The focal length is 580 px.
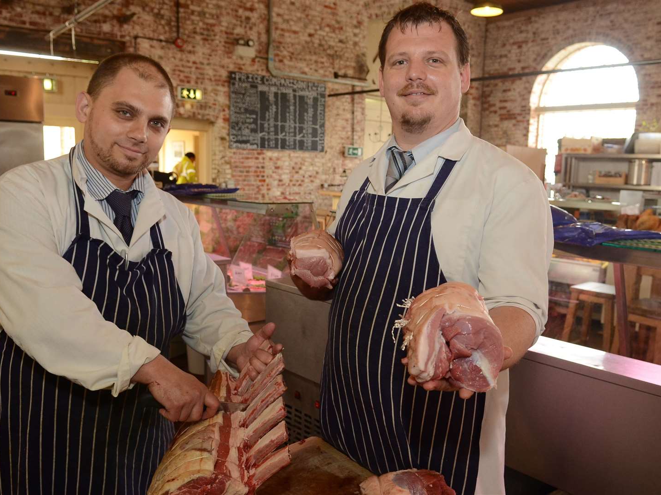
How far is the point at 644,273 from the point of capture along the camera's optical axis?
308cm

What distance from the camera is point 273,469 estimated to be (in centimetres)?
147

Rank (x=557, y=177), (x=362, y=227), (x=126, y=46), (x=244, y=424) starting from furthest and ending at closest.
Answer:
1. (x=557, y=177)
2. (x=126, y=46)
3. (x=362, y=227)
4. (x=244, y=424)

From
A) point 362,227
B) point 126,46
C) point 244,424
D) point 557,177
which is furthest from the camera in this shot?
point 557,177

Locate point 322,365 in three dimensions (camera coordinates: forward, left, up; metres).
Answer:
(2.53, 0.04, -0.52)

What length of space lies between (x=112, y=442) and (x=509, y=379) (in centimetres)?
134

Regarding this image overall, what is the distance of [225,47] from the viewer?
10.1 m

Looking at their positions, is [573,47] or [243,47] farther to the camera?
[573,47]

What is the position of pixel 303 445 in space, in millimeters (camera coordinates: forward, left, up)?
(1839, 88, -632)

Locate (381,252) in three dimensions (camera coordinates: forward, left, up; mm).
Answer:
(1717, -152, -14)

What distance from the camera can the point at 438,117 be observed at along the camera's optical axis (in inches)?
67.4

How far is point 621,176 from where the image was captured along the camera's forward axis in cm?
1033

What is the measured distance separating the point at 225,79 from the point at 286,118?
55.5 inches

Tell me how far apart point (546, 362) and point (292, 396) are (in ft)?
3.96

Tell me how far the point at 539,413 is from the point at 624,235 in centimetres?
104

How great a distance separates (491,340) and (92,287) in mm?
1177

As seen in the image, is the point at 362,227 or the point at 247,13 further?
the point at 247,13

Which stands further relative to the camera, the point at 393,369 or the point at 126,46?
the point at 126,46

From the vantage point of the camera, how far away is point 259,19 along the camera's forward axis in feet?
34.3

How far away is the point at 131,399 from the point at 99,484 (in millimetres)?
265

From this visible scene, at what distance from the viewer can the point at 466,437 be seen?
160 cm

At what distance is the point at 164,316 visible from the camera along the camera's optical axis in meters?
1.86

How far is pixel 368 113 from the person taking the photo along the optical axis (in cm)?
1266
